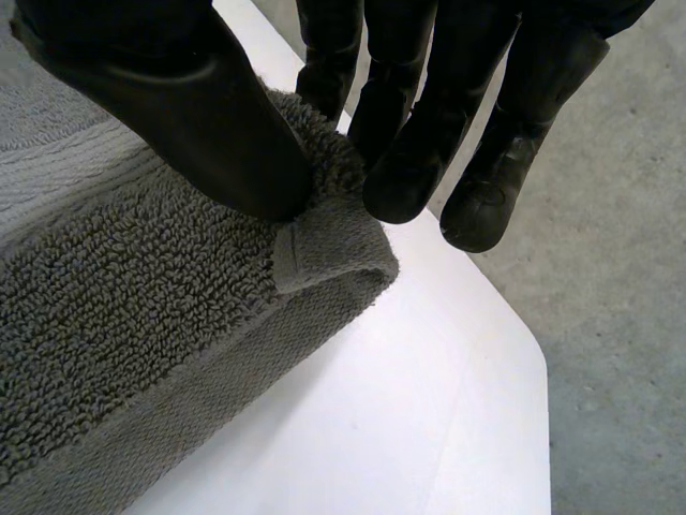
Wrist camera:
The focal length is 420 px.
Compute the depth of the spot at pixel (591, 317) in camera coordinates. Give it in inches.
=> 21.5
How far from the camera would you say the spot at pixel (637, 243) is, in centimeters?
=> 49.9
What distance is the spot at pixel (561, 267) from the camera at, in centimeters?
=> 54.3
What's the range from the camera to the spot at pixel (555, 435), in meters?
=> 0.623
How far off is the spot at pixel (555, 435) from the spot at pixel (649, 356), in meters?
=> 0.180
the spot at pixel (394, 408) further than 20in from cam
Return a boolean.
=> false
